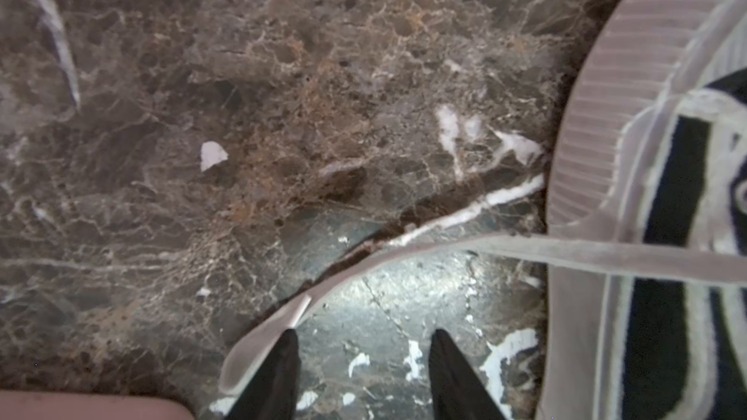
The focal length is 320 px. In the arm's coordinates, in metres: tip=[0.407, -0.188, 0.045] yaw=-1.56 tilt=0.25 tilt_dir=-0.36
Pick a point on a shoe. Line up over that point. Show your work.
Shoe: at (684, 248)
Going straight down, the gripper lands at: (351, 280)
Gap right in the picture ≈ 0.089 m
Gap up in the picture ≈ 0.030 m
Picture right, in the arm's axes = (cos(yaw), sin(yaw)) = (cos(-1.56), sin(-1.56)) = (0.011, -1.000)
Picture up, in the arm's axes = (-sin(yaw), cos(yaw)) = (1.000, 0.011)
Move = gap right * picture right + gap up * picture up = 0.089 * (0.011, -1.000) + 0.030 * (1.000, 0.011) = (0.031, -0.089) m
Goal = tip + move = (0.407, -0.188) + (0.031, -0.089) = (0.438, -0.277) m
Length of the move = sqrt(0.031^2 + (-0.089)^2) = 0.094 m
Lined up to begin with (within 0.02 m)? 0.094 >= 0.02, so no
